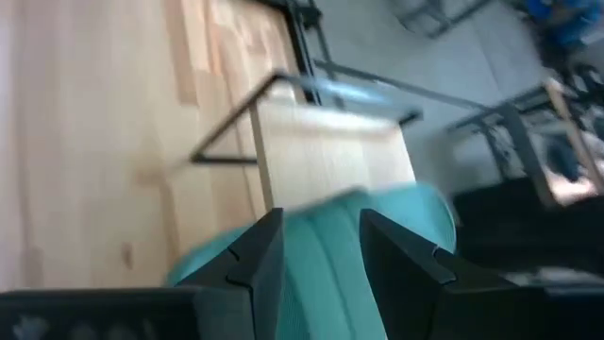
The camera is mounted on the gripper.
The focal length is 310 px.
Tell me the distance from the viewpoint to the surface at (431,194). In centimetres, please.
29.2 centimetres
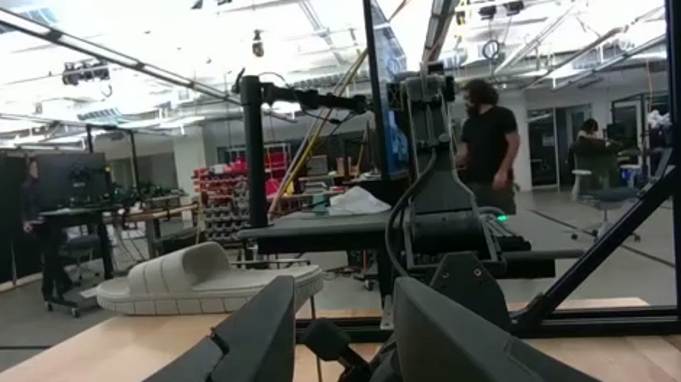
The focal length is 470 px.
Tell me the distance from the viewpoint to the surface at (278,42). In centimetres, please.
474.2 centimetres
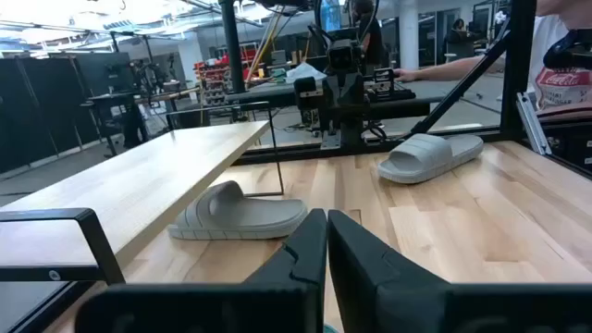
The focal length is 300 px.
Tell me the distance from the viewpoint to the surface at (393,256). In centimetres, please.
6.9 centimetres
